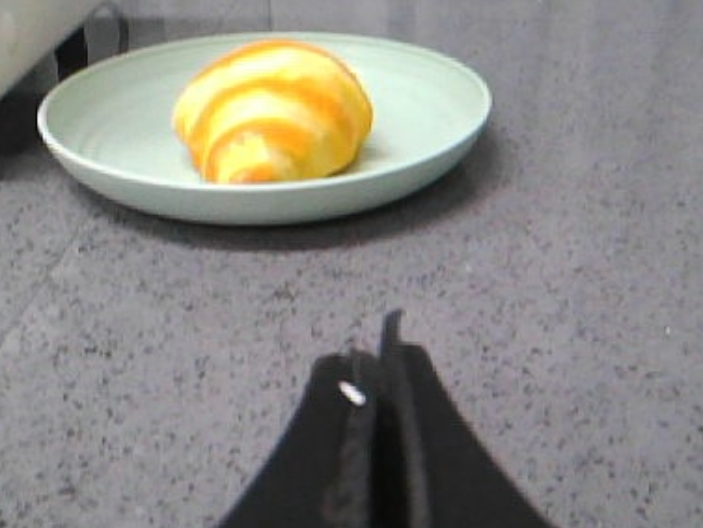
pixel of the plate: (429, 125)
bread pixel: (275, 111)
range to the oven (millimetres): no oven visible
